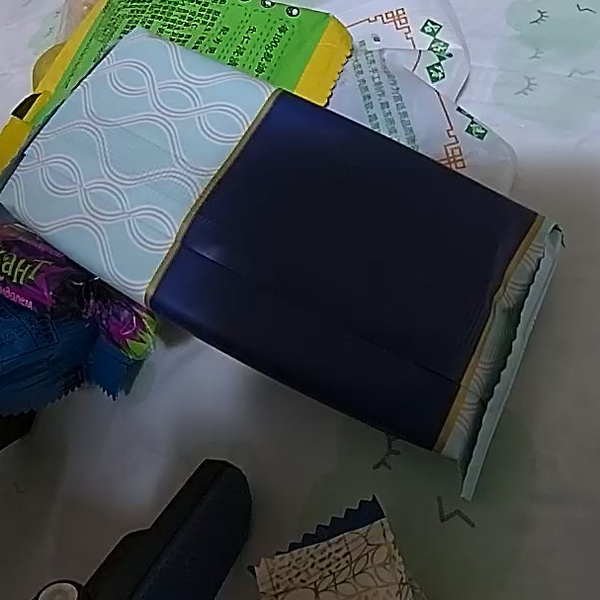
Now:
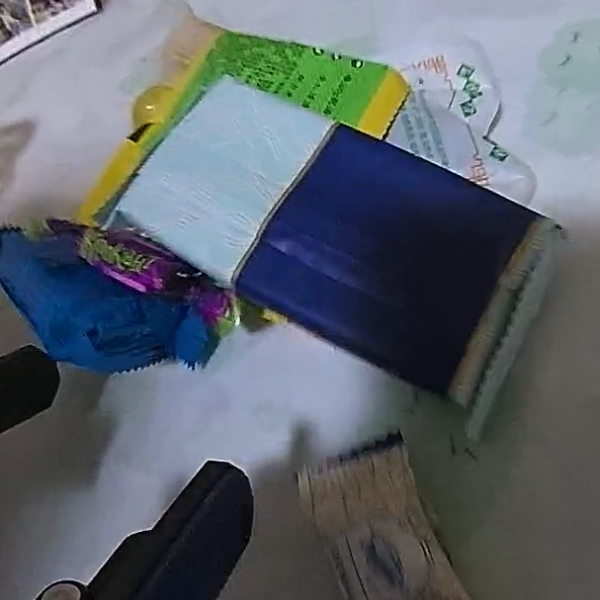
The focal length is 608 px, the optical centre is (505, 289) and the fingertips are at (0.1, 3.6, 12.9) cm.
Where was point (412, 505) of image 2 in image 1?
out of view
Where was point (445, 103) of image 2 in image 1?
[408, 65]
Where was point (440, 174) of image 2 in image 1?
[409, 156]
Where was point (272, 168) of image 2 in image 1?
[196, 148]
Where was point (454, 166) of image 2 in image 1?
[423, 145]
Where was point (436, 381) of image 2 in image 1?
[419, 428]
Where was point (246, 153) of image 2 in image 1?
[162, 128]
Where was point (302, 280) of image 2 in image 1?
[238, 297]
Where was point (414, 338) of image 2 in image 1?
[388, 373]
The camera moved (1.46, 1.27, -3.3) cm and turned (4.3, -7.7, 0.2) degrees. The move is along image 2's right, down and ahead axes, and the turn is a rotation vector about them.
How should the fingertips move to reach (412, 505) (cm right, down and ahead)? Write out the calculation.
Match in image 1: out of view, so can't triangulate
Depth ≈ 11.8 cm
Right of the camera ≈ -1.9 cm
Down from the camera ≈ 4.4 cm
Offset = (right, down, depth) − fingertips = (-1.9, 4.4, 11.8) − (0.1, 3.6, 12.9) = (-2.0, 0.8, -1.1) cm
If I closed now, would that point be between the fingertips? maybe
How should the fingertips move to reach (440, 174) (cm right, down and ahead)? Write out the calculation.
Match in image 1: (409, 156)
Lens distortion: small
Corrected for the turn = (409, 156) rotated by (-4.3, 7.7, -0.2) degrees = (492, 205)
Parallax in x = 492 − 440 = 52 px
Pixels from centre = 492 − 505 = -13 px
Depth = (focal length × move right − pixels from centre × move ahead) / parallax = (608 × 1.46 − (-13) × (-3.3)) / 52 = (887.68 − 42.9) / 52 = 844.78 / 52 = 16.2 cm
Right of the camera = (x − centre x) × depth / focal length = (440 − 505) × 16.2 / 608 = -1.7 cm
Down from the camera = (y − centre y) × depth / focal length = (174 − 289) × 16.2 / 608 = -3.1 cm
Offset = (right, down, depth) − fingertips = (-1.7, -3.1, 16.2) − (0.1, 3.6, 12.9) = (-1.8, -6.7, 3.3) cm
If I closed now, would that point be between the fingertips? no
